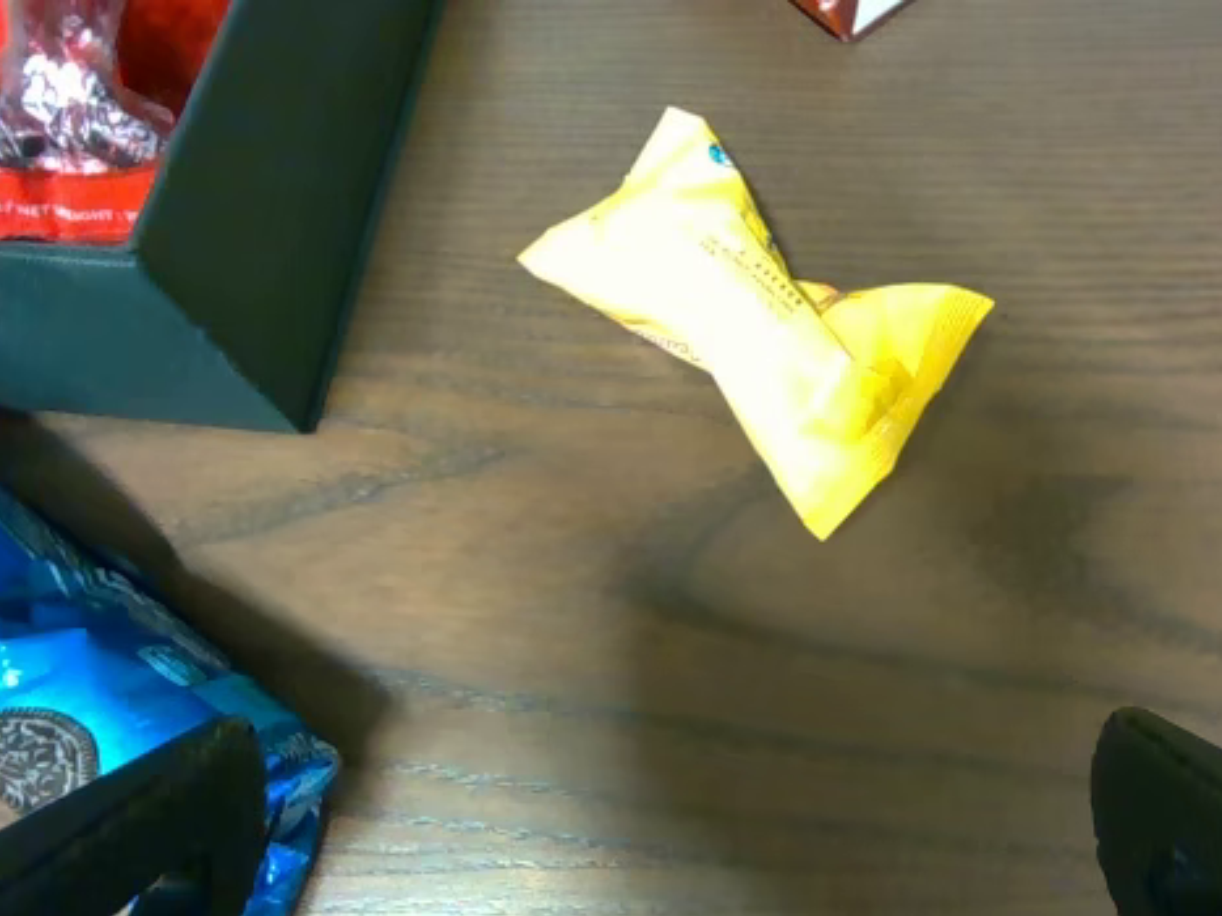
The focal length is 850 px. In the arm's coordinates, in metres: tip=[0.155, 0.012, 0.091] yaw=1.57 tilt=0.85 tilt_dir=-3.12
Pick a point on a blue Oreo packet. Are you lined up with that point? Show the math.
Blue Oreo packet: pixel (11, 652)
Spot straight below the gripper: (677, 813)
Gap right in the picture ≈ -0.131 m
Gap up in the picture ≈ 0.027 m
Picture right, in the arm's axes = (cos(yaw), sin(yaw)) = (cos(1.57), sin(1.57)) = (0.001, 1.000)
Picture up, in the arm's axes = (-sin(yaw), cos(yaw)) = (-1.000, 0.001)
Move = gap right × picture right + gap up × picture up = -0.131 × (0.001, 1.000) + 0.027 × (-1.000, 0.001) = (-0.027, -0.131) m
Target = tip + move = (0.155, 0.012) + (-0.027, -0.131) = (0.128, -0.119) m
Length of the move = √((-0.027)² + (-0.131)²) = 0.134 m
Lined up (within 0.02 m)? 0.134 ≥ 0.02, so no
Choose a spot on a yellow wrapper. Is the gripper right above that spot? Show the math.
Yellow wrapper: pixel (825, 362)
Spot straight below the gripper: (677, 813)
Gap right in the picture ≈ 0.033 m
Gap up in the picture ≈ 0.090 m
Picture right, in the arm's axes = (cos(yaw), sin(yaw)) = (cos(1.57), sin(1.57)) = (0.001, 1.000)
Picture up, in the arm's axes = (-sin(yaw), cos(yaw)) = (-1.000, 0.001)
Move = gap right × picture right + gap up × picture up = 0.033 × (0.001, 1.000) + 0.090 × (-1.000, 0.001) = (-0.090, 0.033) m
Target = tip + move = (0.155, 0.012) + (-0.090, 0.033) = (0.065, 0.045) m
Length of the move = √((-0.090)² + 0.033²) = 0.096 m
Lined up (within 0.02 m)? 0.096 ≥ 0.02, so no
